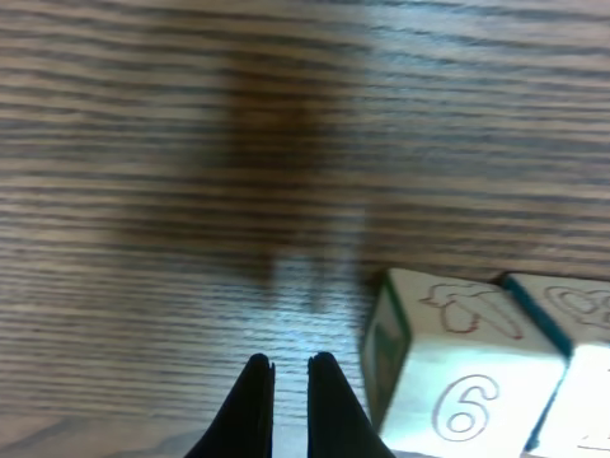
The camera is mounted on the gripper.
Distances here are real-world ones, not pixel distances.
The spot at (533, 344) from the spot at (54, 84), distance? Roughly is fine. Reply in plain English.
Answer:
It comes to 12 centimetres.
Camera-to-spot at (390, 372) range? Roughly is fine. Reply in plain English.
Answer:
The spot at (390, 372) sits about 9 centimetres away.
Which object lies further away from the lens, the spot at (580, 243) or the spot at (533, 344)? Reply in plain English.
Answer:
The spot at (580, 243), by depth.
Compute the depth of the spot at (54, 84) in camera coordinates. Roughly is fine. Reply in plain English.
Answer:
I'd say 9 centimetres.
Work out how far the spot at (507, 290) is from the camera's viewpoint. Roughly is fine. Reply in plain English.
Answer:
I'd estimate 10 centimetres.
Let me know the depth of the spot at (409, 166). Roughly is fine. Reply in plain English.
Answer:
The spot at (409, 166) sits about 10 centimetres away.
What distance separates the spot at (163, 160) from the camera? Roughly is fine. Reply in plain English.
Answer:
Depth: 10 centimetres.
